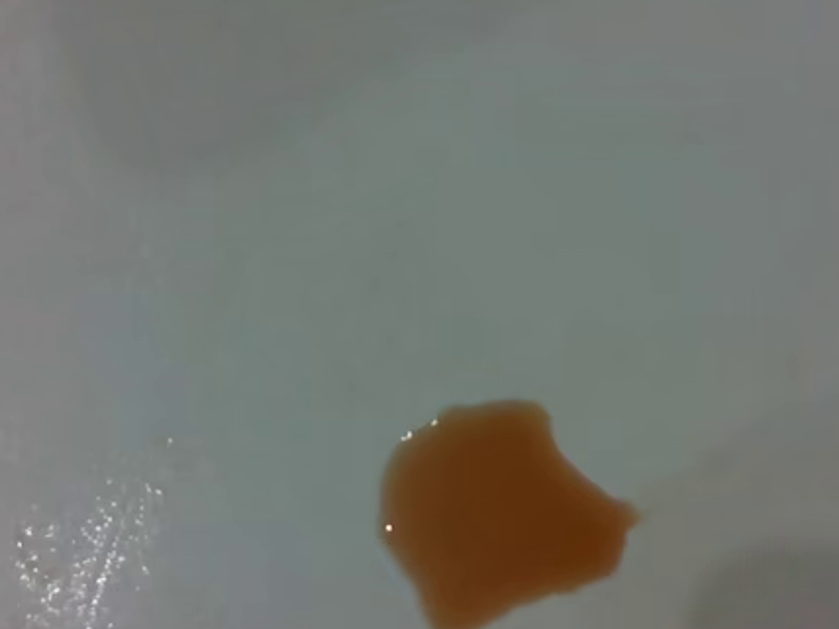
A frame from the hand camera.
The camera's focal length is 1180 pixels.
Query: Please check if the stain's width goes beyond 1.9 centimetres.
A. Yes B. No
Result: A.
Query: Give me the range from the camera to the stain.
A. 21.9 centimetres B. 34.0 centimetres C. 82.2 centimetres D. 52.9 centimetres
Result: A.
